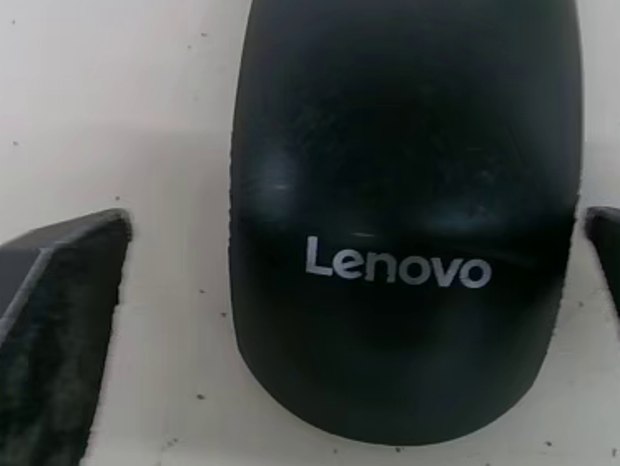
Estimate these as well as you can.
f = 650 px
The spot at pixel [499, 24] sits 10 centimetres from the camera.
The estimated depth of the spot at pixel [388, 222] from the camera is 9 centimetres.
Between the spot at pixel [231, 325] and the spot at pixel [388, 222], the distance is 4 centimetres.
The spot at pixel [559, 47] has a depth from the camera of 10 centimetres.
